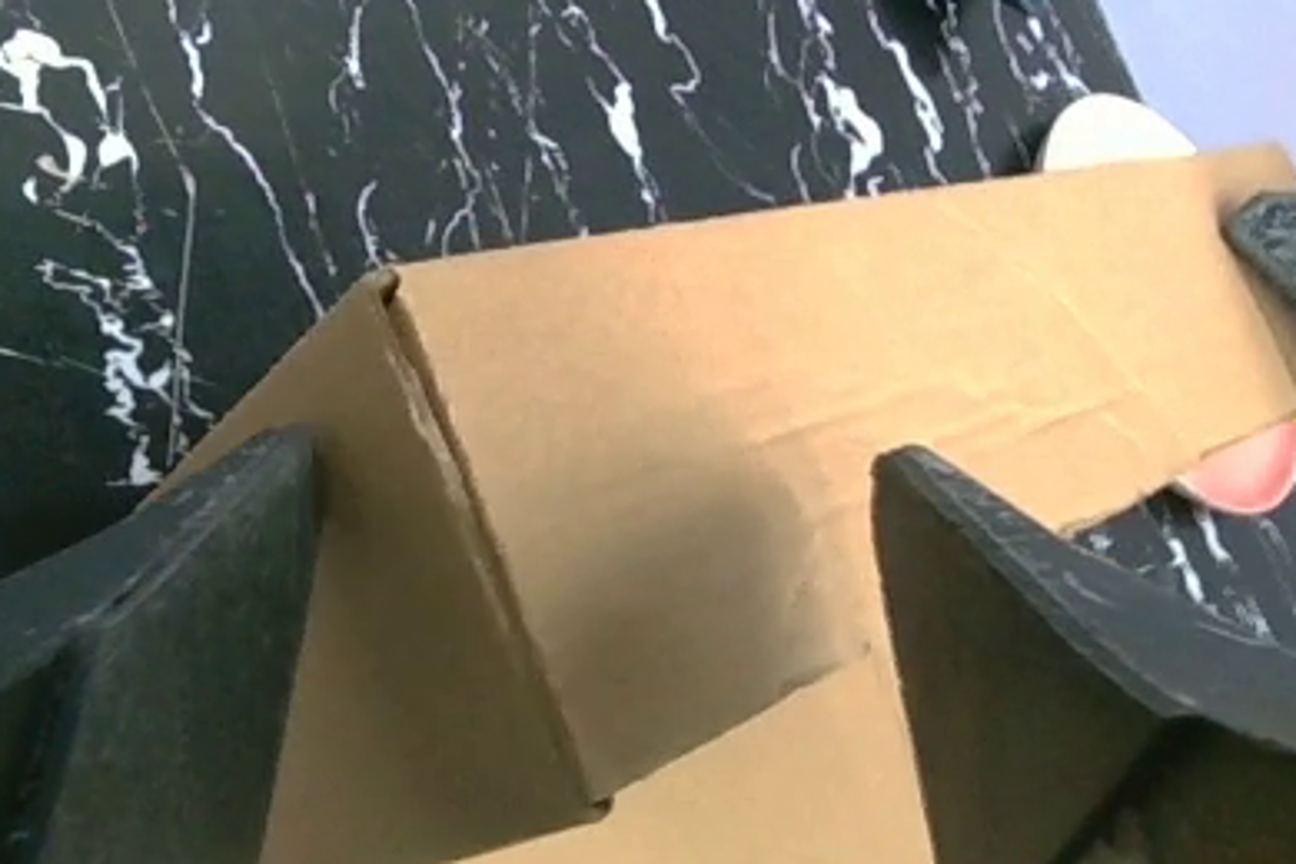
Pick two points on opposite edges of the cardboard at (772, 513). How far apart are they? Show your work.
Actual size: about 5.9 cm
Opposite edges: (689, 228), (820, 675)
Apparent size = sqrt((820 - 689)^2 + (675 - 228)^2) = 466 px
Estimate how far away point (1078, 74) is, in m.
0.661
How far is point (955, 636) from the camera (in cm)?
11.3
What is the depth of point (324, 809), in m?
0.163
